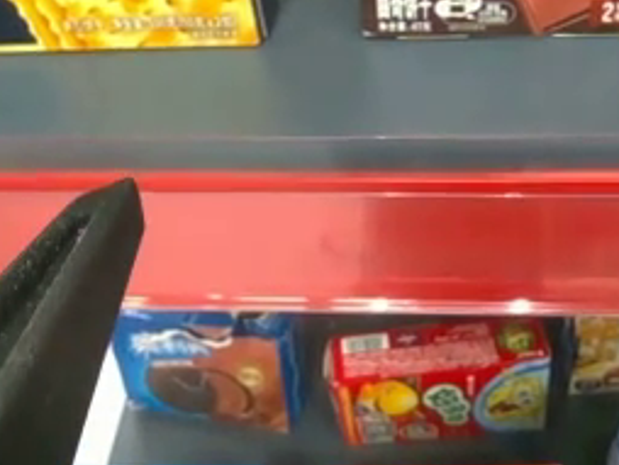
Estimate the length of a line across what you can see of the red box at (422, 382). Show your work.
Physical size ≈ 13.9 cm
Edge pixels: (331, 392), (550, 370)
Size in pixels = √((550 - 331)² + (392 - 370)²) = 220 px
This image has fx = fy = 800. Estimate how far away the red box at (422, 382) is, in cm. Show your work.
Depth = focal length · physical size / size in pixels = 800 · 13.9 / 220 = 50.5 cm
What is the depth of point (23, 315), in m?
0.095
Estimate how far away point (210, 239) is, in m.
0.205
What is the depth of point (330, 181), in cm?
19.8
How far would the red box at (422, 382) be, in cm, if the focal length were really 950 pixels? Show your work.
Depth = focal length · physical size / size in pixels = 950 · 13.9 / 220 = 60.0 cm
